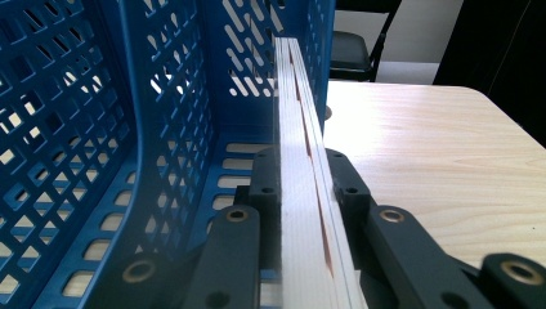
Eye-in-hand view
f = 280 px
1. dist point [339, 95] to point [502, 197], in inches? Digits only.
8.4
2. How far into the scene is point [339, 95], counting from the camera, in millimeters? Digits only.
384
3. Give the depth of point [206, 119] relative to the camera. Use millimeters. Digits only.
245
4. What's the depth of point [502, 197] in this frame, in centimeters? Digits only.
25.2
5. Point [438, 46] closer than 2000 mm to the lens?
Yes
